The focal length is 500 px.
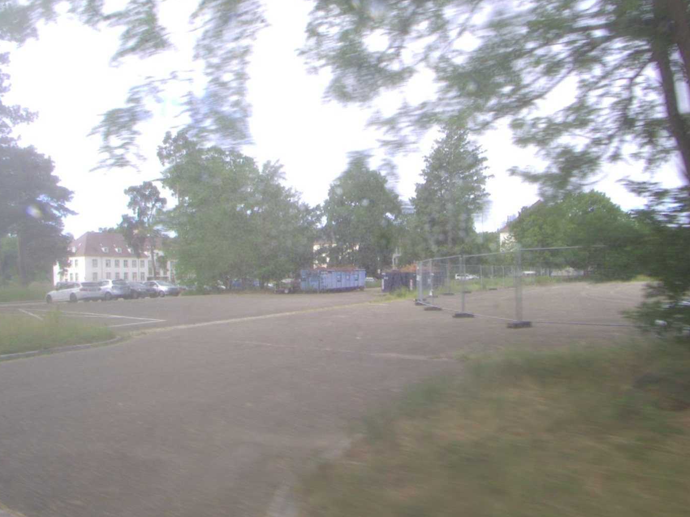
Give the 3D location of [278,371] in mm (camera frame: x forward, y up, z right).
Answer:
(7768, -1710, -1044)

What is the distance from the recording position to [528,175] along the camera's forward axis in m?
8.62

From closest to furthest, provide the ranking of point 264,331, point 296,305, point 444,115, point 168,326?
point 444,115 < point 264,331 < point 168,326 < point 296,305

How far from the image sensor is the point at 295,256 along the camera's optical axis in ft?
132

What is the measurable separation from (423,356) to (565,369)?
12.5 feet

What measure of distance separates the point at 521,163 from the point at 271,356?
5.55 metres

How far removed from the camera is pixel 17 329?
11.4 metres

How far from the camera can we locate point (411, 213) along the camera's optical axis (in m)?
4.26

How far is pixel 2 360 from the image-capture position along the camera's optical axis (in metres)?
9.76

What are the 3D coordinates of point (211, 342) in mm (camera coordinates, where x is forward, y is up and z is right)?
(11285, -1856, -3054)

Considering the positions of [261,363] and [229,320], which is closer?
[261,363]

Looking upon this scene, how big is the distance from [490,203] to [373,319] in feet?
41.3

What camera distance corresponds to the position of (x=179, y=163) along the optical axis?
383 cm

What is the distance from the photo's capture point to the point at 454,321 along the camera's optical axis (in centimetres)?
1522

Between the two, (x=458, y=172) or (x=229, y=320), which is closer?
(x=458, y=172)

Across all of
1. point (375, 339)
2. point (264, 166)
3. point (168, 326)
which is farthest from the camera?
point (168, 326)

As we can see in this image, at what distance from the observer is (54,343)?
11166 mm

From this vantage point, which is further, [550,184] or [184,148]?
[550,184]

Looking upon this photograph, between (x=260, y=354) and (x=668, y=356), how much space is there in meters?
6.62

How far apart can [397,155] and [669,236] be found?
9.51 feet

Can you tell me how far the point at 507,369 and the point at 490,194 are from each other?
8.28 feet

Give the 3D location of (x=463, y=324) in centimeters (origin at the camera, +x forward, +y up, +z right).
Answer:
(1431, -183, 342)

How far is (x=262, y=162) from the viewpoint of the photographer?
2.85 metres
